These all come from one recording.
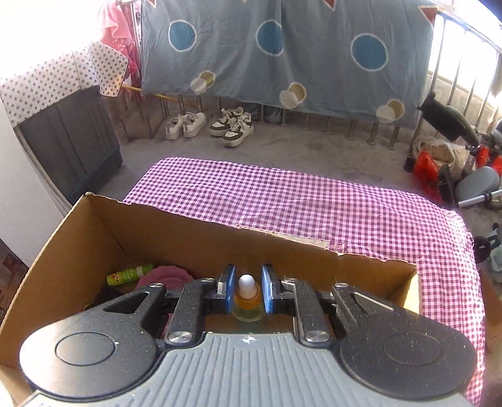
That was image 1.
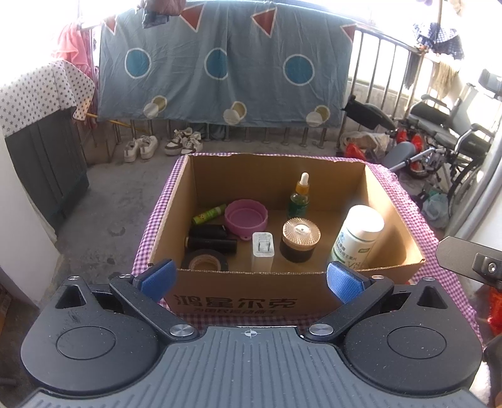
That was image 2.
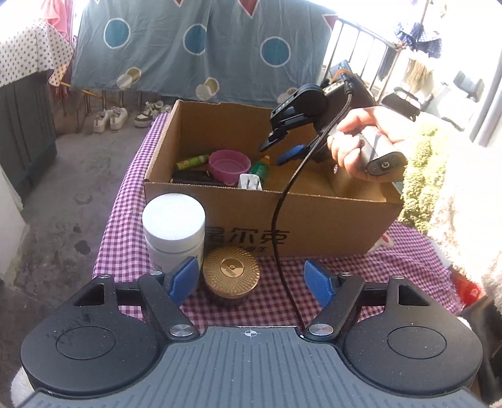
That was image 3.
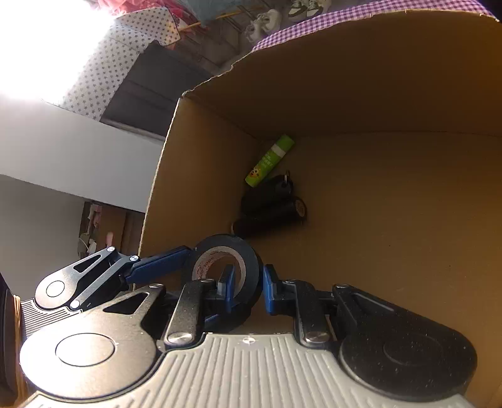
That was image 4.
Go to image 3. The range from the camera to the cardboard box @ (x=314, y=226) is 25 cm.
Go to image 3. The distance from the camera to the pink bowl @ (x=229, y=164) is 38 cm.
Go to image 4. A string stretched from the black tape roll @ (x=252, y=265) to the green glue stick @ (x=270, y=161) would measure 13 cm.
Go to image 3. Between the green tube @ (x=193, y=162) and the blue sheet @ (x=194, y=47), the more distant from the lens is the blue sheet.
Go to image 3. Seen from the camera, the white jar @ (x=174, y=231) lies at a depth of 16 cm.
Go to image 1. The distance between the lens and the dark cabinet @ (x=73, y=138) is 76 cm.
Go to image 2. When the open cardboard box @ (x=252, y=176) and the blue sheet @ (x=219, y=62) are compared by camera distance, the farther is the blue sheet.
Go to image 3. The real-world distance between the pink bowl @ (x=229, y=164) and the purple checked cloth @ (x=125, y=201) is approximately 17 cm.
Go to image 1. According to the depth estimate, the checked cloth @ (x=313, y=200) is 31 cm from the camera.
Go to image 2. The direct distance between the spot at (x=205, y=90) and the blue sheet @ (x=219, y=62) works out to 20 cm.
